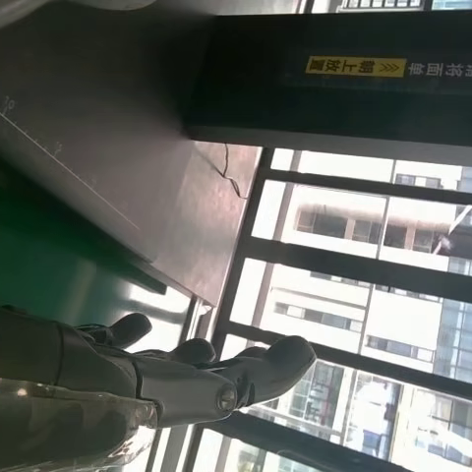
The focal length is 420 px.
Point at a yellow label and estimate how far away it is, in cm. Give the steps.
Pixel: (324, 64)
Opposite edges: (307, 64), (404, 68)
Span in the image = √((404 − 307)² + (68 − 64)²) = 97 px
Real span ≈ 7.7 cm
Depth = focal length × real span ÷ span in the image = 420 × 7.7 ÷ 97 = 33.3 cm
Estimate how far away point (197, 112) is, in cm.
38.6
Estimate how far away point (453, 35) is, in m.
0.329
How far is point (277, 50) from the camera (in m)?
0.370
